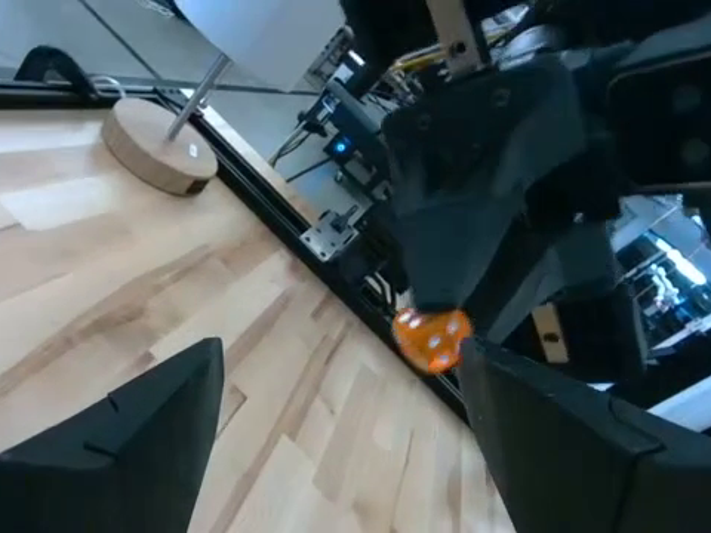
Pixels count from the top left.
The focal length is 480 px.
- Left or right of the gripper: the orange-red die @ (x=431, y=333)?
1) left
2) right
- 2)
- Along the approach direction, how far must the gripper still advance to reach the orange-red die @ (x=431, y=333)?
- 0.8 centimeters.
